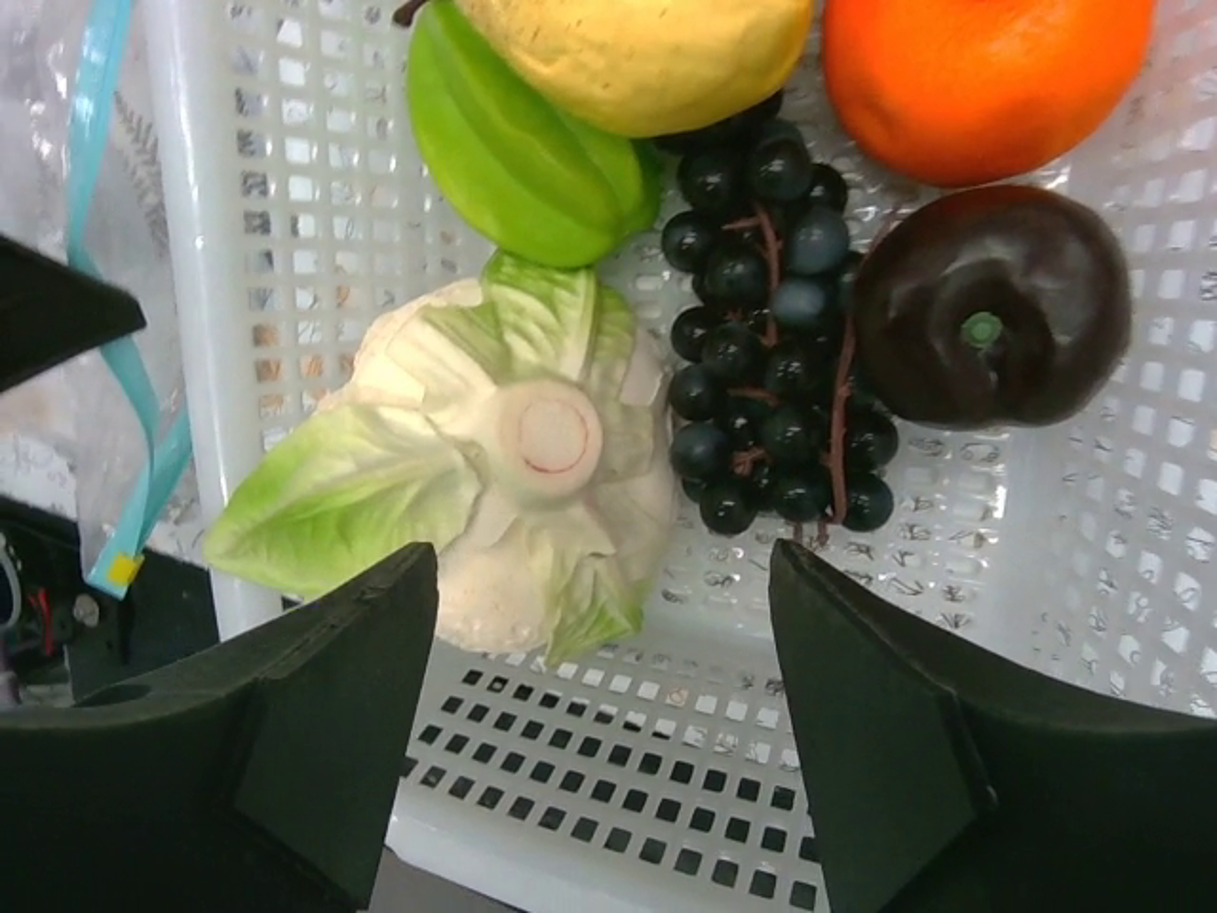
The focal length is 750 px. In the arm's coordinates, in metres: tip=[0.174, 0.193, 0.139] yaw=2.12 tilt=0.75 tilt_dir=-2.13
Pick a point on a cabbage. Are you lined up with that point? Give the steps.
Cabbage: pixel (495, 457)
Where the gripper would land if it went straight down: (721, 468)
Error right in the image ≈ -0.043 m
Error up in the image ≈ 0.011 m
Image right, in the arm's axes = (cos(yaw), sin(yaw)) = (cos(2.12), sin(2.12)) = (-0.522, 0.853)
Image up, in the arm's axes = (-sin(yaw), cos(yaw)) = (-0.853, -0.522)
Move = error right × image right + error up × image up = -0.043 × (-0.522, 0.853) + 0.011 × (-0.853, -0.522) = (0.013, -0.042) m
Goal = tip + move = (0.174, 0.193) + (0.013, -0.042) = (0.187, 0.151) m
Length of the move = √(0.013² + (-0.042)²) = 0.044 m
Lined up (within 0.02 m)? 0.044 ≥ 0.02, so no
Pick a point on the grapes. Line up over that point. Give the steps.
Grapes: pixel (771, 362)
Where the gripper would land if it went straight down: (721, 468)
Error right in the image ≈ 0.015 m
Error up in the image ≈ 0.034 m
Image right, in the arm's axes = (cos(yaw), sin(yaw)) = (cos(2.12), sin(2.12)) = (-0.522, 0.853)
Image up, in the arm's axes = (-sin(yaw), cos(yaw)) = (-0.853, -0.522)
Move = error right × image right + error up × image up = 0.015 × (-0.522, 0.853) + 0.034 × (-0.853, -0.522) = (-0.037, -0.005) m
Goal = tip + move = (0.174, 0.193) + (-0.037, -0.005) = (0.137, 0.188) m
Length of the move = √((-0.037)² + (-0.005)²) = 0.037 m
Lined up before the move (within 0.02 m)? 0.037 ≥ 0.02, so no
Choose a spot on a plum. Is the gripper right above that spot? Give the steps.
Plum: pixel (989, 305)
Where the gripper would land if it went straight down: (721, 468)
Error right in the image ≈ 0.069 m
Error up in the image ≈ 0.051 m
Image right, in the arm's axes = (cos(yaw), sin(yaw)) = (cos(2.12), sin(2.12)) = (-0.522, 0.853)
Image up, in the arm's axes = (-sin(yaw), cos(yaw)) = (-0.853, -0.522)
Move = error right × image right + error up × image up = 0.069 × (-0.522, 0.853) + 0.051 × (-0.853, -0.522) = (-0.080, 0.032) m
Goal = tip + move = (0.174, 0.193) + (-0.080, 0.032) = (0.094, 0.225) m
Length of the move = √((-0.080)² + 0.032²) = 0.086 m
Lined up (within 0.02 m)? 0.086 ≥ 0.02, so no
